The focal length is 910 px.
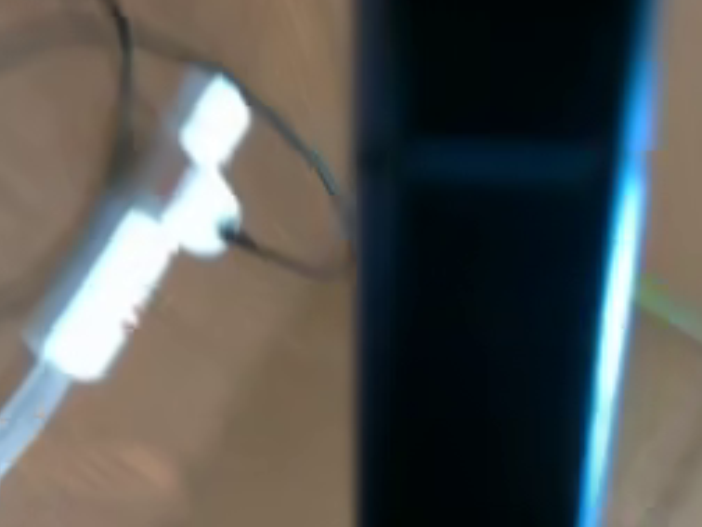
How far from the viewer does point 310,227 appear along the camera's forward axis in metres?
0.92

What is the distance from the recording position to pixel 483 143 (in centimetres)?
4.6

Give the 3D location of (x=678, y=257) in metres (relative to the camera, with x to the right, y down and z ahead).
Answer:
(0.298, -0.005, 0.809)

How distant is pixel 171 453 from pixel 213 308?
0.17 m

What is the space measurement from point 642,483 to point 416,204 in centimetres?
92.2

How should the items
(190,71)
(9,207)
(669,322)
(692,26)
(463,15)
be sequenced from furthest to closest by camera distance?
(669,322) → (190,71) → (692,26) → (9,207) → (463,15)

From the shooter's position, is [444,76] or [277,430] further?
[277,430]

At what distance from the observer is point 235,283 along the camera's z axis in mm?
804

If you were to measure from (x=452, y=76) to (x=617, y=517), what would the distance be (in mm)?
919

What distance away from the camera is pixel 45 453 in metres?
0.64

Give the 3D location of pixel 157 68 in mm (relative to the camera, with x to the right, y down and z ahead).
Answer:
(-112, -113, 540)

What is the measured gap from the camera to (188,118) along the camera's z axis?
0.60 m

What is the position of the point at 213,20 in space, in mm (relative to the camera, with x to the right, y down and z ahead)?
(-84, -148, 568)

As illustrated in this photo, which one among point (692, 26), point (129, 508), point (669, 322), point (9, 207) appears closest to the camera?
point (9, 207)

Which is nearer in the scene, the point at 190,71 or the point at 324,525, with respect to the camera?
the point at 190,71

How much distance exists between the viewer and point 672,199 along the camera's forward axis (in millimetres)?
718

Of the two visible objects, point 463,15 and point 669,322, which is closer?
point 463,15

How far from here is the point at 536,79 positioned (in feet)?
0.15

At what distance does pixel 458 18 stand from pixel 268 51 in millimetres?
632

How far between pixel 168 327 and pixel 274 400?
0.930 feet

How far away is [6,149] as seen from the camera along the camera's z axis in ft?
1.49

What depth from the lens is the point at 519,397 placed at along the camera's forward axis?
49 mm

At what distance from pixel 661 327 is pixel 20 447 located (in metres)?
0.64
